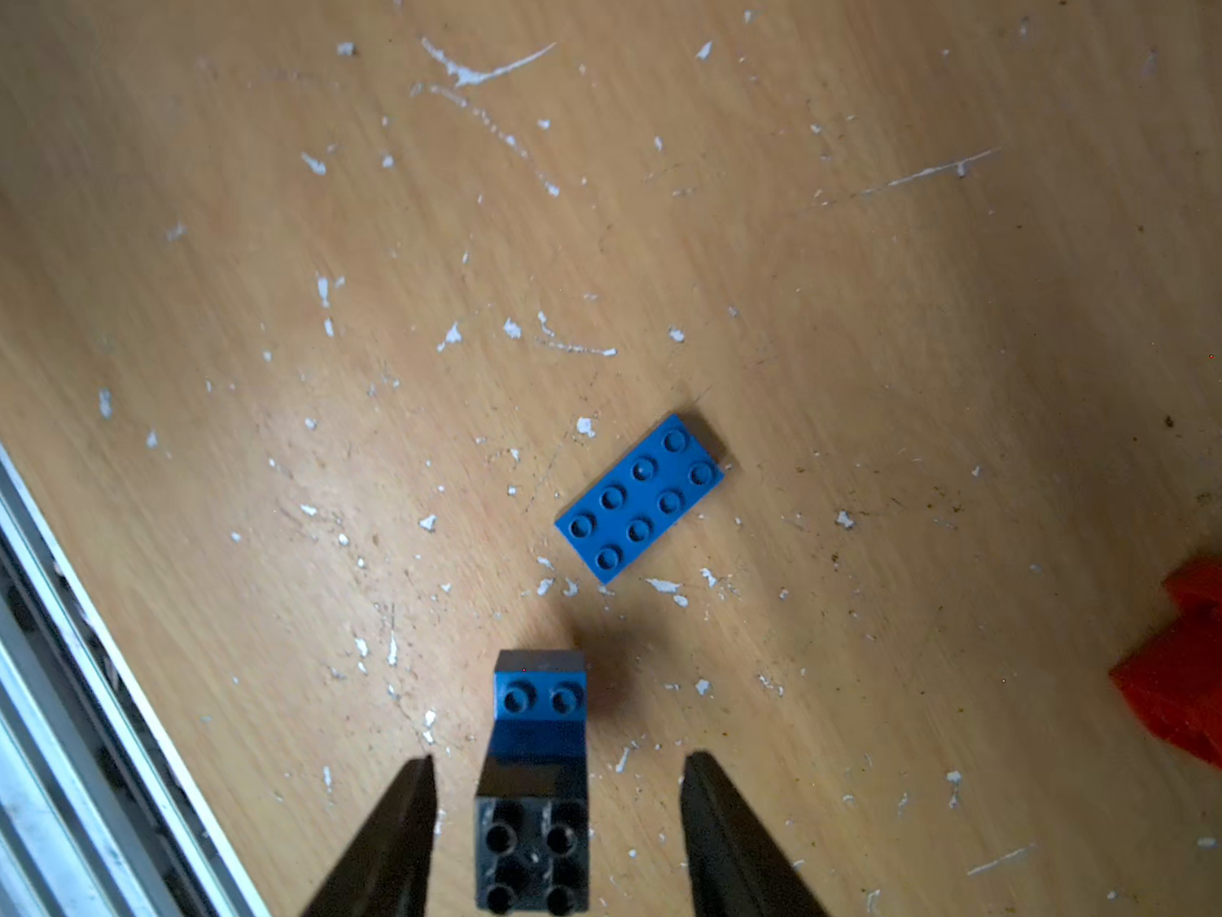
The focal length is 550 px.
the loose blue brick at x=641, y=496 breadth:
3.2 centimeters
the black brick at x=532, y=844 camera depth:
14.4 centimeters
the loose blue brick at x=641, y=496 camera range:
21.6 centimeters
